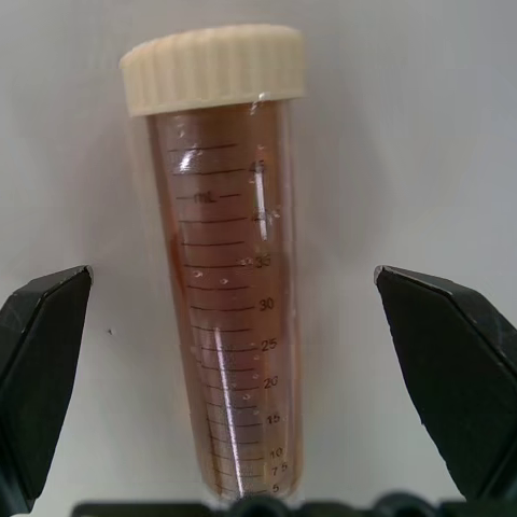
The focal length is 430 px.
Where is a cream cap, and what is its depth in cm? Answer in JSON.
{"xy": [236, 64], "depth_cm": 7.2}
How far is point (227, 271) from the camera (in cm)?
8.6
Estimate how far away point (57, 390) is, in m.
0.078
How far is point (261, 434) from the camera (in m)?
0.103
